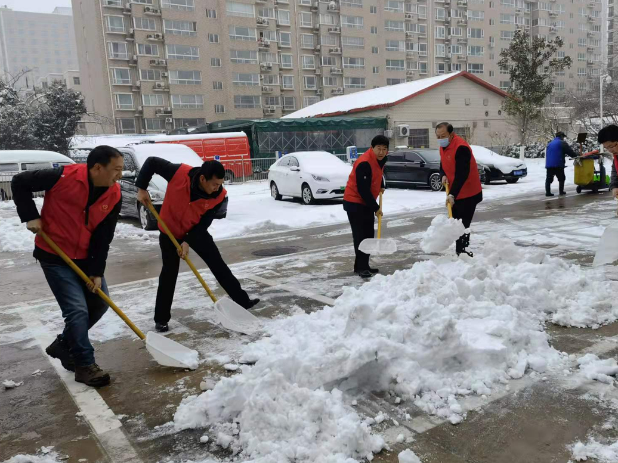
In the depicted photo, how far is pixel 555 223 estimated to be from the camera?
9586mm

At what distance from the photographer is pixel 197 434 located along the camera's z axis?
2984mm

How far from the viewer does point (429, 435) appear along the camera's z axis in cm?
283

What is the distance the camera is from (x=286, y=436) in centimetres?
275

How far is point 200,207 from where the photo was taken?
472cm

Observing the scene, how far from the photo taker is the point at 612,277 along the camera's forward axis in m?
5.69

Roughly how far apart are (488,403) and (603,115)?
96.2 feet

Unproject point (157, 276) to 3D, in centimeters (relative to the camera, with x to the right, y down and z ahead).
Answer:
(-211, 63, 724)

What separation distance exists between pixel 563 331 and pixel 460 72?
3352 centimetres

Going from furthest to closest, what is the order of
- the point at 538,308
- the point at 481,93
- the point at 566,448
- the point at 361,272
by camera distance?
the point at 481,93 > the point at 361,272 > the point at 538,308 > the point at 566,448

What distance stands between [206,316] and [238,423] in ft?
7.63

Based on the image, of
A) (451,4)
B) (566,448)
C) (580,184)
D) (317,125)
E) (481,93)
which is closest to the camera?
(566,448)

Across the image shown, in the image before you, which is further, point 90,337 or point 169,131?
point 169,131

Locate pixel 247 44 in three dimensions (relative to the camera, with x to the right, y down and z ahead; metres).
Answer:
(-6.22, -18.89, 51.77)

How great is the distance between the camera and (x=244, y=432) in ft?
9.34

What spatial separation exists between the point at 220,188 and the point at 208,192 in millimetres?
154

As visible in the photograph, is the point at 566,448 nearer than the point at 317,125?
Yes

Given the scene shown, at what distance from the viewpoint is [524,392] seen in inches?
127

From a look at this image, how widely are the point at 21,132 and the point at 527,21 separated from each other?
72.0m

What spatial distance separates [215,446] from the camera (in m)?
2.84

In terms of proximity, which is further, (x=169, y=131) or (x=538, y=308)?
(x=169, y=131)

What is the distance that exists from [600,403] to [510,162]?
53.9 ft

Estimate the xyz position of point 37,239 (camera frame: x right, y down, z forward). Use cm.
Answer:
(-190, 6, 364)
